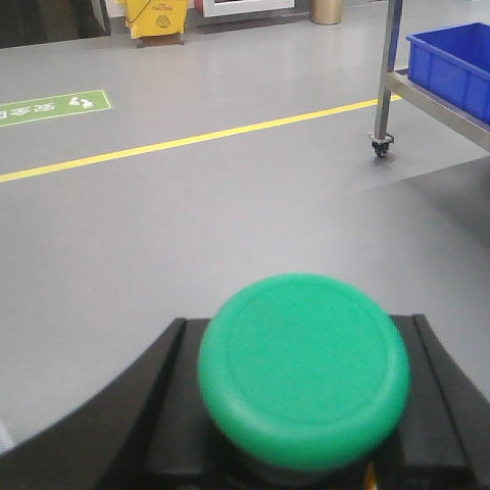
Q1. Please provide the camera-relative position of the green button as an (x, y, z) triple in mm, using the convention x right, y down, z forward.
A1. 1, 25, 90

